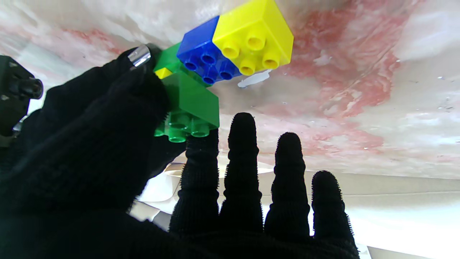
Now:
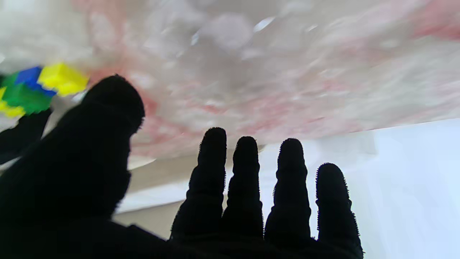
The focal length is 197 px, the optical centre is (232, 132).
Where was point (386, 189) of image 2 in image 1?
out of view
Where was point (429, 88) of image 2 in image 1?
out of view
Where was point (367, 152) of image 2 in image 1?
out of view
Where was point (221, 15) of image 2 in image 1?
out of view
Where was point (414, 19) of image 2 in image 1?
out of view
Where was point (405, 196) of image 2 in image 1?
out of view
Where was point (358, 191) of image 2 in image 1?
out of view
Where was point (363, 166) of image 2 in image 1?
out of view
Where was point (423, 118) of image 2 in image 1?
out of view
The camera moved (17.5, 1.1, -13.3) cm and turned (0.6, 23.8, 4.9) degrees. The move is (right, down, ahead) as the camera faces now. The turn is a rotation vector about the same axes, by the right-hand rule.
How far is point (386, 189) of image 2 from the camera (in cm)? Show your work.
In image 1: out of view, so can't triangulate
Estimated depth: about 42.1 cm
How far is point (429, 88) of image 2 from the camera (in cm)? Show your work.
In image 1: out of view, so can't triangulate
Estimated depth: about 30.4 cm
